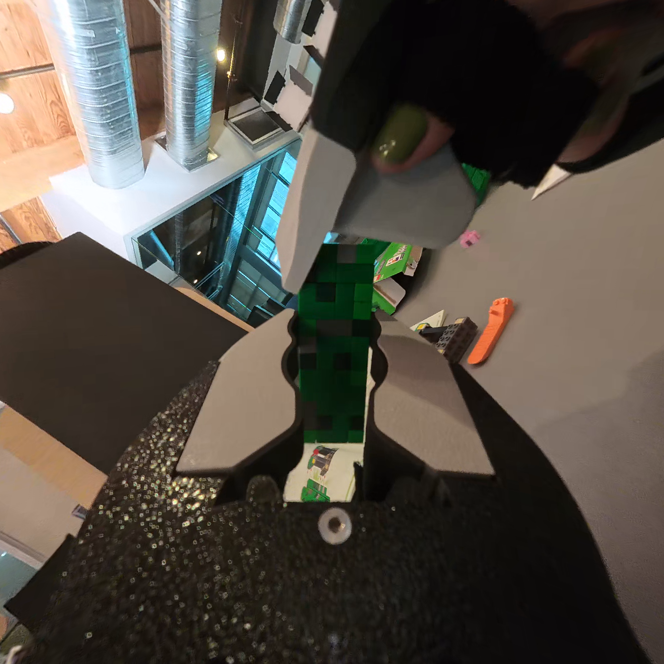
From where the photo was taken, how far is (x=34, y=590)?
1.731 meters

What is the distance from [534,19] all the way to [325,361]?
0.119 m

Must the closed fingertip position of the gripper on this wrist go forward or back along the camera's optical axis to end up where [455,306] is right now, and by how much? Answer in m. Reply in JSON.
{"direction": "forward", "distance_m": 0.207}

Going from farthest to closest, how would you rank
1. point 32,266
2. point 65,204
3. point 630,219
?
point 65,204
point 32,266
point 630,219

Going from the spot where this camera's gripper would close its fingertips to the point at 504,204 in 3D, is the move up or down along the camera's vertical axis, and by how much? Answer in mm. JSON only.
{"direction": "up", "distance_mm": 201}

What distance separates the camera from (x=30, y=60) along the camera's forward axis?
6.706 feet

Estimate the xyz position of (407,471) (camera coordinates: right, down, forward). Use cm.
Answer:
(1.8, 3.3, 6.7)

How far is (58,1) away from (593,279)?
276.9 centimetres

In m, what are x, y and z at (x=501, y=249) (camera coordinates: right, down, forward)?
(0.216, -0.105, 0.355)

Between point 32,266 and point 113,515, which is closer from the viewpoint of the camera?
point 113,515

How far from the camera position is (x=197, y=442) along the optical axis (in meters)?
0.068

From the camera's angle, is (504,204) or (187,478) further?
(504,204)

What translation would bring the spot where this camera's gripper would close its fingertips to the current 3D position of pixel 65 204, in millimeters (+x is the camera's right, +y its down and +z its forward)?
(-2481, -1182, 2452)

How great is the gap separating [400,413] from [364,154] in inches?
2.92

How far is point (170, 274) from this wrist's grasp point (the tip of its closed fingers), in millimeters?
4343

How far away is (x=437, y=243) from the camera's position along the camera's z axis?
3.68 inches

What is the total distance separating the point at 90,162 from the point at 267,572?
3439mm

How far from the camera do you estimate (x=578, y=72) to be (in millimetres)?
65

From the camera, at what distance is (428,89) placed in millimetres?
68

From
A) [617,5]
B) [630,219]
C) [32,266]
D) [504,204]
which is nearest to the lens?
[617,5]

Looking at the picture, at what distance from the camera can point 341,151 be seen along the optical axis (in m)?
0.074

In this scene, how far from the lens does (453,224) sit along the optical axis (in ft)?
0.298

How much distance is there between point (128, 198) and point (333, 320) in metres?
3.429

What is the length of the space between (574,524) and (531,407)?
0.145 meters

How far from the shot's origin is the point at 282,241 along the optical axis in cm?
10.2

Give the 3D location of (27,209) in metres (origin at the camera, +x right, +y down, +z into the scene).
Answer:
(-2.999, -1.210, 2.741)

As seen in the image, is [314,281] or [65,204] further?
[65,204]
